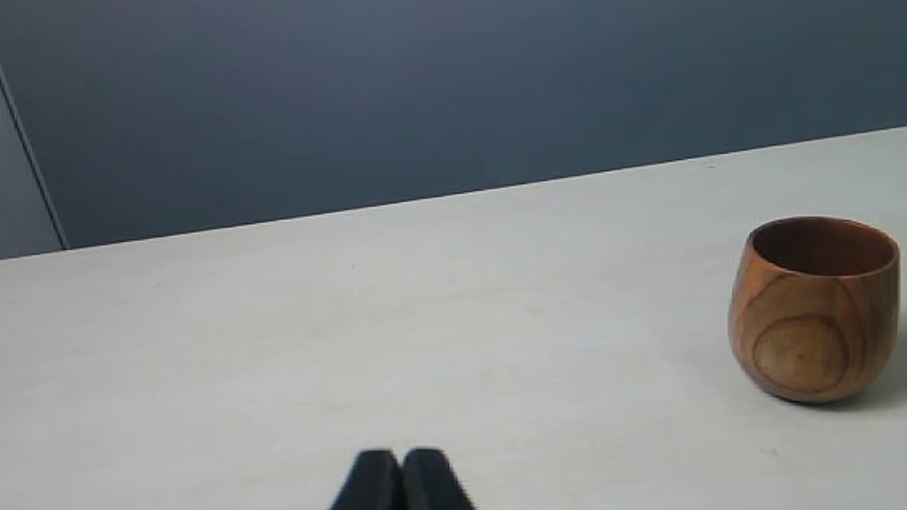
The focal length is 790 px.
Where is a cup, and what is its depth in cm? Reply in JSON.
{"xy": [816, 294], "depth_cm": 36.2}
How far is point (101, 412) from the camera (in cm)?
46.7
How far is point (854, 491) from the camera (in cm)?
35.0
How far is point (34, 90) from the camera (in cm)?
87.8
